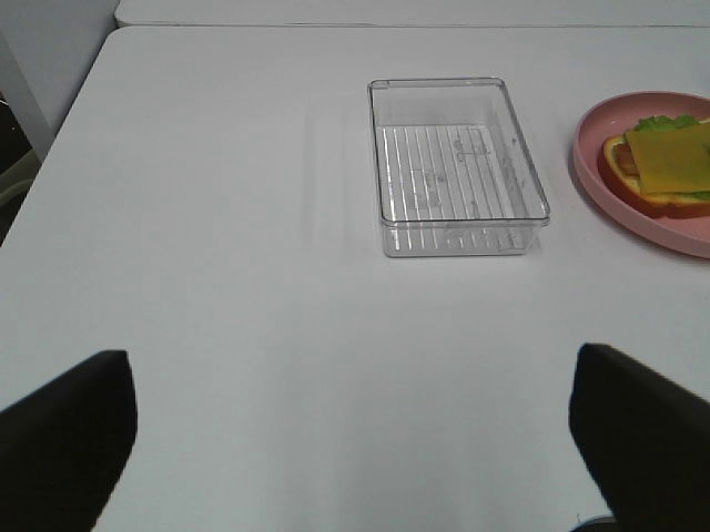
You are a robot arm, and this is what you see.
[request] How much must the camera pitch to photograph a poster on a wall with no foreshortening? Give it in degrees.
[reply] 53
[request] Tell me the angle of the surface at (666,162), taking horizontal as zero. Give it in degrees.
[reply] 4
